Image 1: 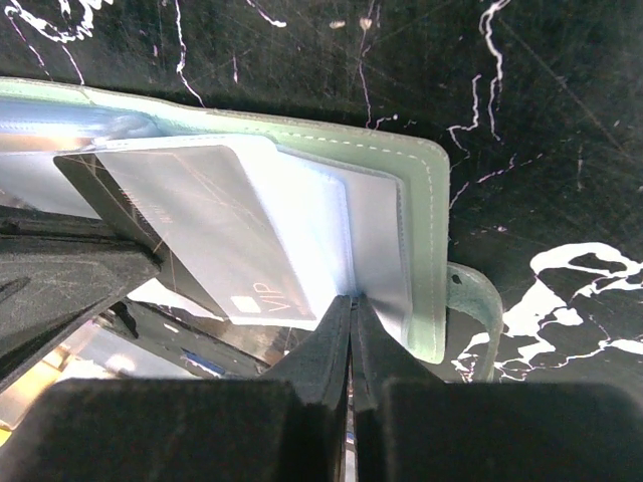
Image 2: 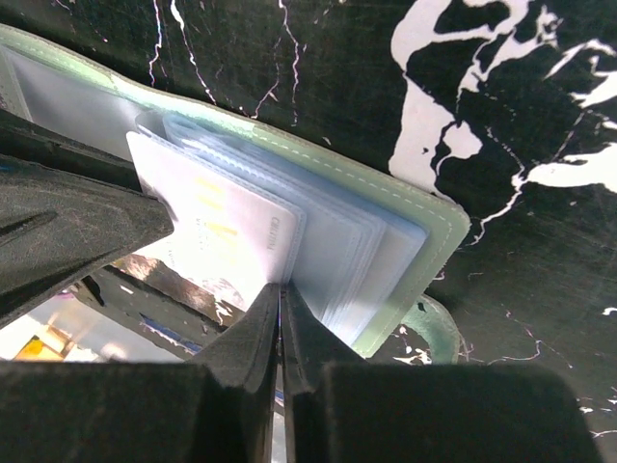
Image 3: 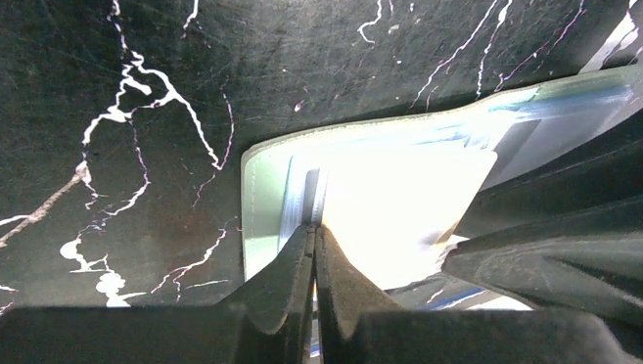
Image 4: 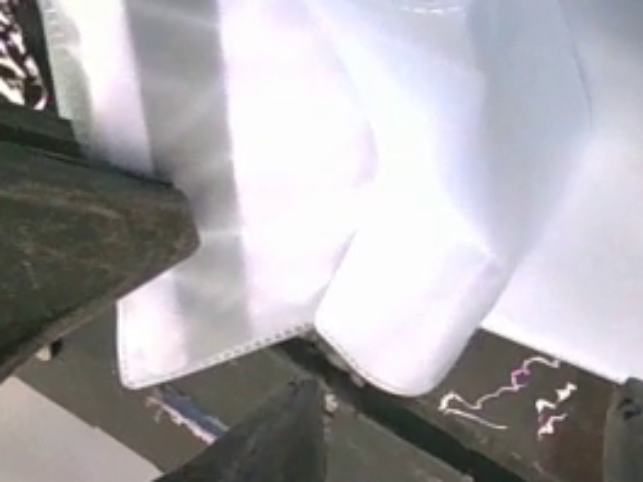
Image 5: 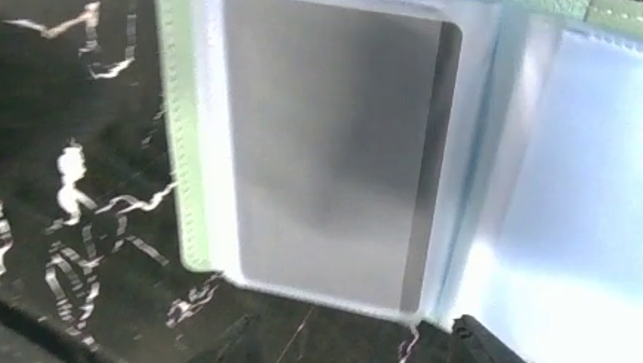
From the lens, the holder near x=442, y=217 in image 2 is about 98mm away.
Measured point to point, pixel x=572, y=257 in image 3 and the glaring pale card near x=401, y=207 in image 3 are 59mm apart.
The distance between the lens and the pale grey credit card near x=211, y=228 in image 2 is 134mm.
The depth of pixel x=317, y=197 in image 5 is 171mm.
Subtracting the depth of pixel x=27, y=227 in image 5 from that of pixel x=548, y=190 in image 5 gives -98mm.
